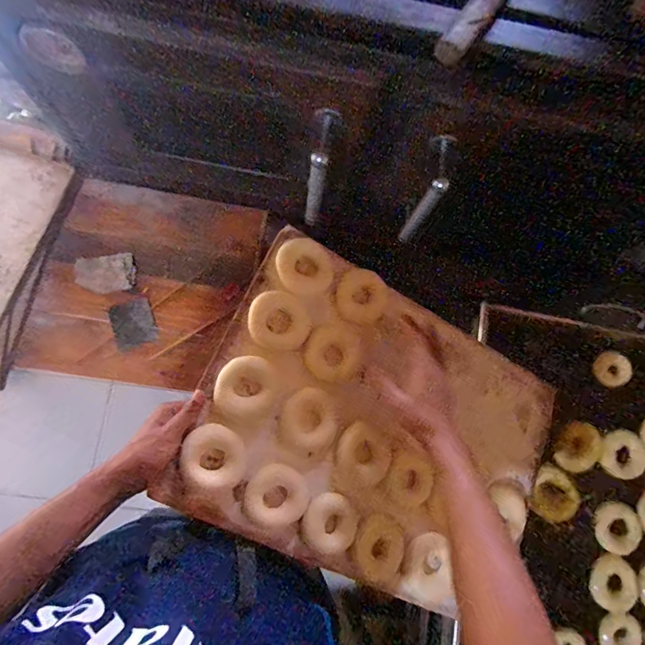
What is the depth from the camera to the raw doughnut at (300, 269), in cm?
63.8
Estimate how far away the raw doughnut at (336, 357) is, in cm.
62.9
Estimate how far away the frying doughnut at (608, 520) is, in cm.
82.4
